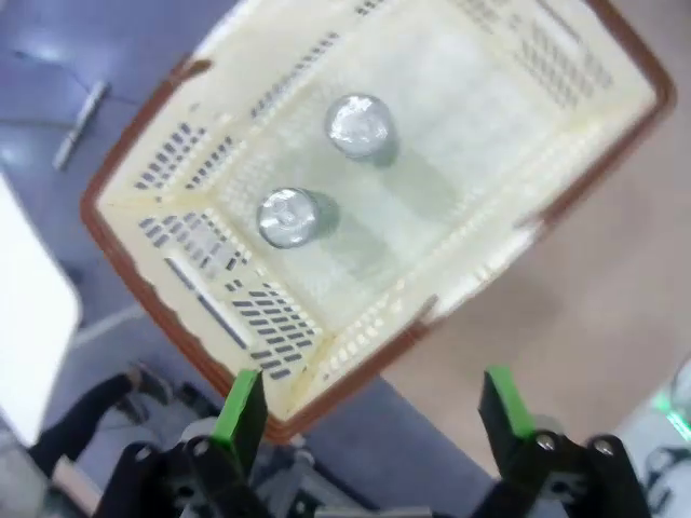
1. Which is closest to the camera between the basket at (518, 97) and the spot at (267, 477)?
the basket at (518, 97)
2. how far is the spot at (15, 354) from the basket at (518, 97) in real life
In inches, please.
around 39.8 in
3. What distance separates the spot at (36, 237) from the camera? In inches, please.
around 21.9 in
